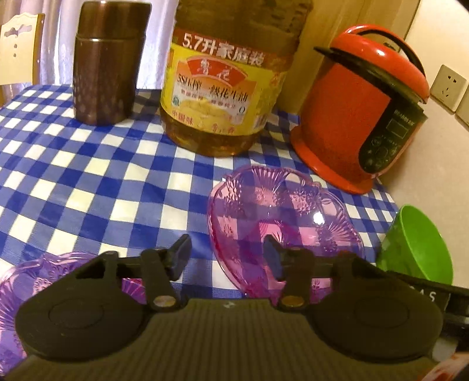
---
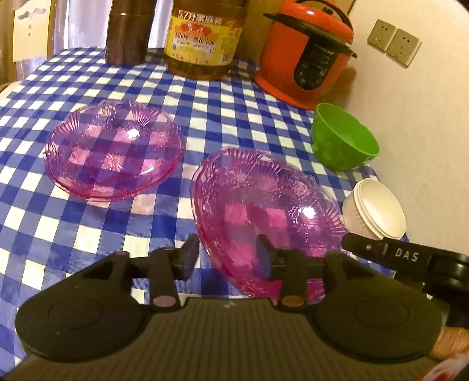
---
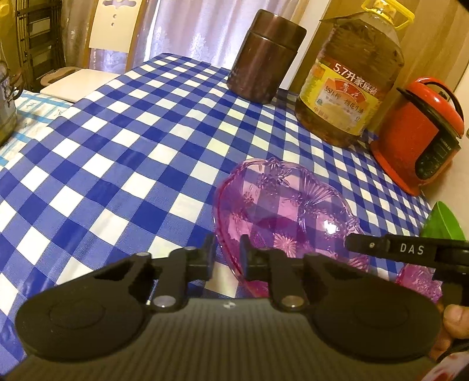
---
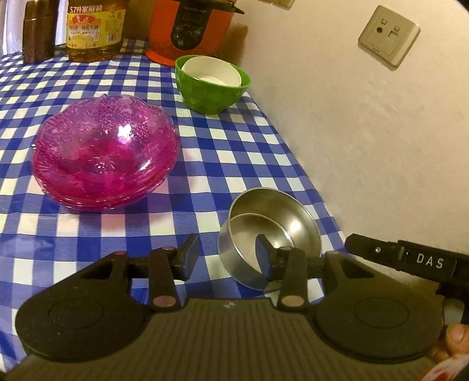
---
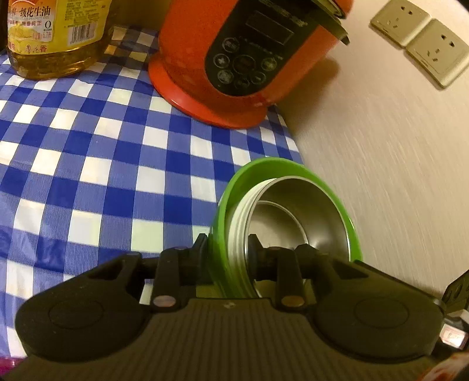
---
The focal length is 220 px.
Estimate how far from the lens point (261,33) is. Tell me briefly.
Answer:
0.165 metres or so.
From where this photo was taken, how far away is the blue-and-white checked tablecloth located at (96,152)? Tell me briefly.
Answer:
Estimated at 0.183 metres.
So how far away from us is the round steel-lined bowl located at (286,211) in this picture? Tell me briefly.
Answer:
Roughly 0.200 metres from the viewpoint.
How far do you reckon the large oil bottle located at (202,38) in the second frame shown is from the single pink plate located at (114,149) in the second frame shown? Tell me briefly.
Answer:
Somewhere around 0.289 metres.
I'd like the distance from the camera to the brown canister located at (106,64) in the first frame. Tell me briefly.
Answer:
Looks like 0.240 metres.
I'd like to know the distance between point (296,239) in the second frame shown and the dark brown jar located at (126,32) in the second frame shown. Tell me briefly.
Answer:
Somewhere around 0.539 metres.
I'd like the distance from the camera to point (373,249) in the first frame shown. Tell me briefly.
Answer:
Maybe 0.270 metres.
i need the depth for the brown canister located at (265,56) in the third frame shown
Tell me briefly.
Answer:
Roughly 0.375 metres from the viewpoint.
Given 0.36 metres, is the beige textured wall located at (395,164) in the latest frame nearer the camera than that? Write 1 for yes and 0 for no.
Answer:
1
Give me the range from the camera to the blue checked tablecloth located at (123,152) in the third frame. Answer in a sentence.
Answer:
The blue checked tablecloth located at (123,152) in the third frame sits about 0.232 metres away.
